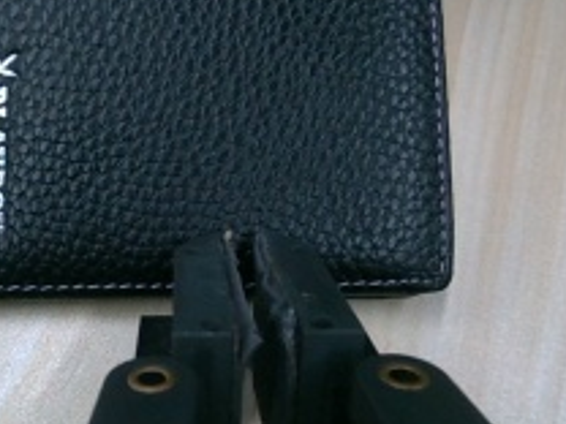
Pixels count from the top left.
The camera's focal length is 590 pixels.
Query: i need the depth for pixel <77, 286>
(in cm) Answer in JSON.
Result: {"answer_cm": 9.5}
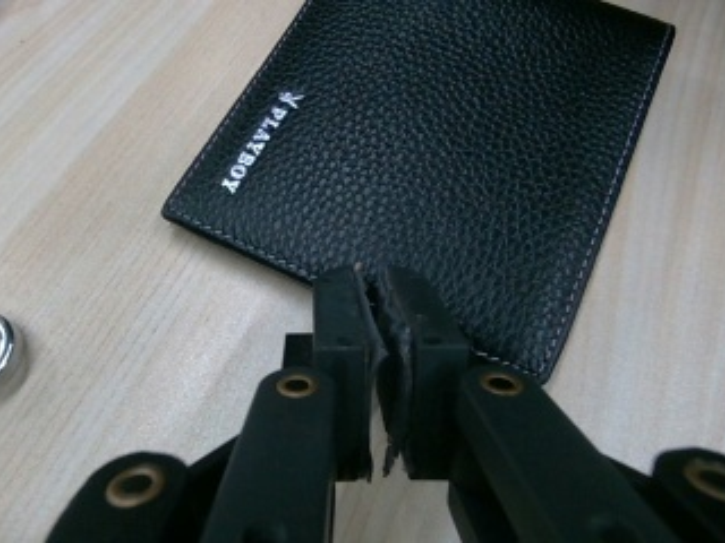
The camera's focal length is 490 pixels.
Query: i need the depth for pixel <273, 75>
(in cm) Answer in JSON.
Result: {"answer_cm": 13.3}
